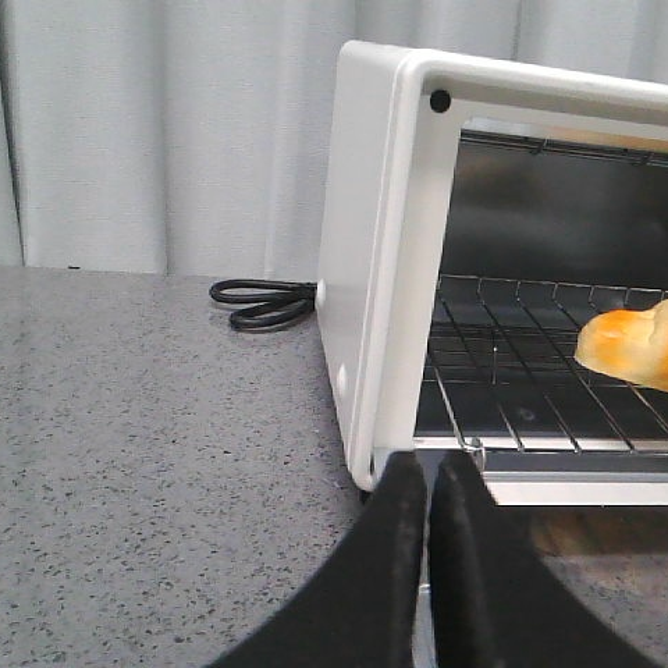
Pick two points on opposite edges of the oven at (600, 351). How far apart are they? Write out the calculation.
True span ~ 16.6 cm
Edges: (586, 504), (626, 80)
Span in the image = sqrt((626 - 586)**2 + (504 - 80)**2) = 426 px
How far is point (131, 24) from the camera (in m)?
0.510
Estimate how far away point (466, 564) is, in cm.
7.7
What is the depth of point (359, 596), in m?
0.071
